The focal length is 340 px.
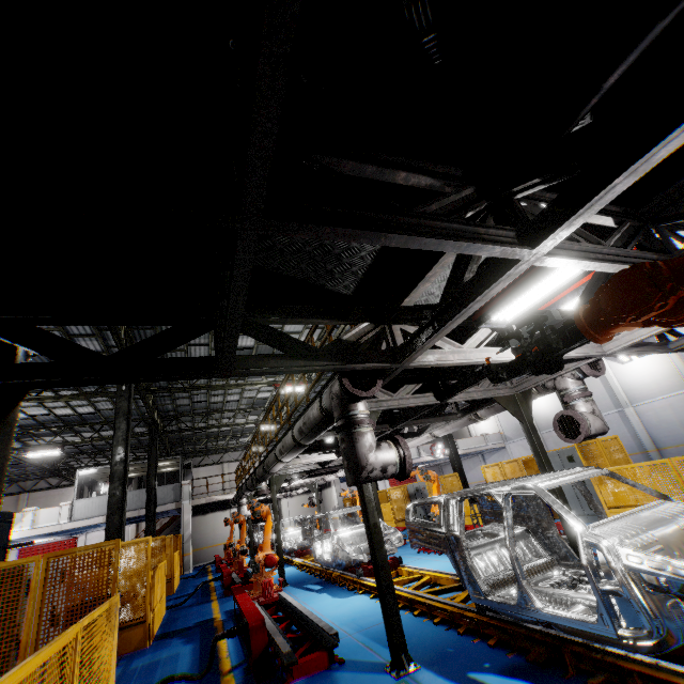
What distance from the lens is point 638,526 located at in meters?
3.46

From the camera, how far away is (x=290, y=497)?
93.9ft

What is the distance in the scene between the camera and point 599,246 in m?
2.91

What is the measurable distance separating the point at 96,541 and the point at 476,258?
128ft

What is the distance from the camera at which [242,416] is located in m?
25.5

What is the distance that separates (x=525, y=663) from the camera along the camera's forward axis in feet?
13.0

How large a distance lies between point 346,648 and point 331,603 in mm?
2949

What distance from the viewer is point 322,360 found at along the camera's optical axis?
12.4ft

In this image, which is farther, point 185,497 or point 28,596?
point 185,497

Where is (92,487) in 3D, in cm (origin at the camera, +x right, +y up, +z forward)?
(-2264, -1324, 3103)

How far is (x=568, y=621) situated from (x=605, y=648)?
427 mm

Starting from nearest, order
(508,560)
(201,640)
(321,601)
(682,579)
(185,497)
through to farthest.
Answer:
(682,579)
(508,560)
(201,640)
(321,601)
(185,497)

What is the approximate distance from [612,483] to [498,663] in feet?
23.0

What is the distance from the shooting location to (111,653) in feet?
15.7

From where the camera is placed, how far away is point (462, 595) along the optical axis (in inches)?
240

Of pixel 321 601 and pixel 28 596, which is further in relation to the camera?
pixel 321 601

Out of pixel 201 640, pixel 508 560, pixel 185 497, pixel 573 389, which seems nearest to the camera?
pixel 508 560

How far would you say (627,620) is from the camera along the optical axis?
3.03 m

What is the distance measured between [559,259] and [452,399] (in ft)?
14.7

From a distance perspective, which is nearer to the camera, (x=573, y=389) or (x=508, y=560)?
(x=508, y=560)

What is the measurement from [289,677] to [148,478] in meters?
15.9

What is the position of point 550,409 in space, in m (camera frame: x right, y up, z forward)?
(18.10, -5.88, 29.62)

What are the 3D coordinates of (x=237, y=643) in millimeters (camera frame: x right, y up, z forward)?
(-2044, -5921, 6707)
